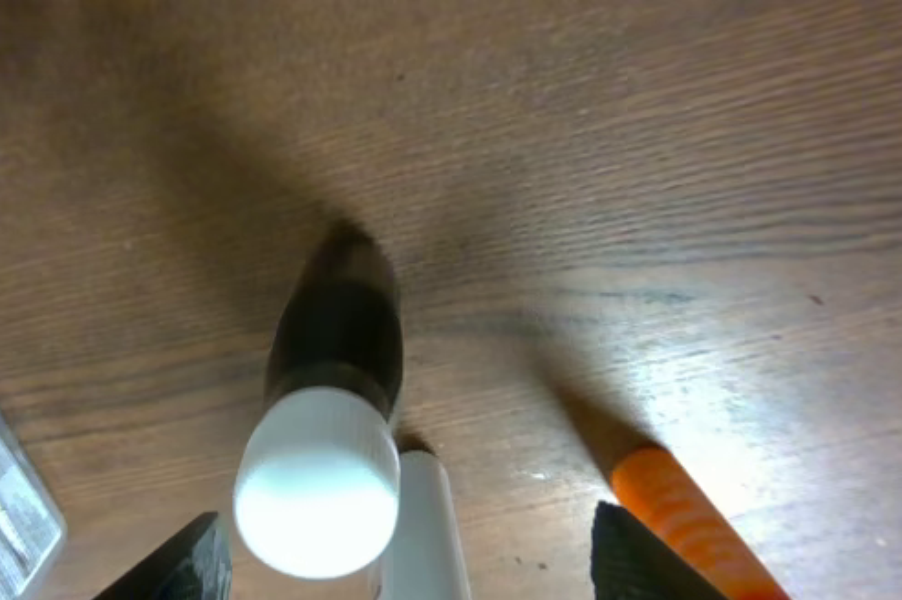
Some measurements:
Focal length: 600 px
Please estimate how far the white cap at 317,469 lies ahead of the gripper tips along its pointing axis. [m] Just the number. 0.012
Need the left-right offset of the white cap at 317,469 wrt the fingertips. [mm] 12 left
